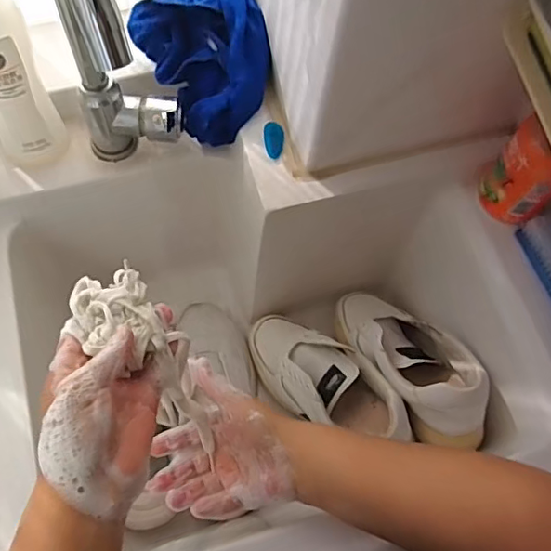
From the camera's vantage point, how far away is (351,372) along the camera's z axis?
22.42 inches

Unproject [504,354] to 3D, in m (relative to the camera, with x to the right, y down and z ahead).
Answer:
(0.224, 0.080, 0.542)

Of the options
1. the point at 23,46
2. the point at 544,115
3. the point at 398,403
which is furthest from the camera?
the point at 398,403

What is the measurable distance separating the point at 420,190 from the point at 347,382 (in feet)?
0.76

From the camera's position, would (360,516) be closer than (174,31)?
Yes

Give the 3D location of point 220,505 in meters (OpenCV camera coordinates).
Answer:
(-0.045, 0.188, 0.428)

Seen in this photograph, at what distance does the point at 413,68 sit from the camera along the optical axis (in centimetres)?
48.2

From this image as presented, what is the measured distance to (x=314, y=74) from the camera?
46.6 cm

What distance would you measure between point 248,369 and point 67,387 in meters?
0.35

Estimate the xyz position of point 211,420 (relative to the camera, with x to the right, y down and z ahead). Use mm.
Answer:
(-55, 125, 456)

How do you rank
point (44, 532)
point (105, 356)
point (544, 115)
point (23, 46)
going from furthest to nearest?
1. point (23, 46)
2. point (544, 115)
3. point (105, 356)
4. point (44, 532)

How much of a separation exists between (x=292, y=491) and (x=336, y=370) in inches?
7.50

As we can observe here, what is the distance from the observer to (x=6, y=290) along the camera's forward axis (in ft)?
1.73

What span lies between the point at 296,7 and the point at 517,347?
1.197ft

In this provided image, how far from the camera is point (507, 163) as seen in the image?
1.692ft

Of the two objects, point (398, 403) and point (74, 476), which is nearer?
point (74, 476)

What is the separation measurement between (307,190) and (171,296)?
0.27 metres

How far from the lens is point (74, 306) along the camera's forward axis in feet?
1.28

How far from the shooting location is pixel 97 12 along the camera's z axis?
0.993 feet

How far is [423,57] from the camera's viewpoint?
47.6cm

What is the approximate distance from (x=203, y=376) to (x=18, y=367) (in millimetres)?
181

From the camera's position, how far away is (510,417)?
21.11 inches

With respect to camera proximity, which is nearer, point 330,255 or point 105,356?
point 105,356
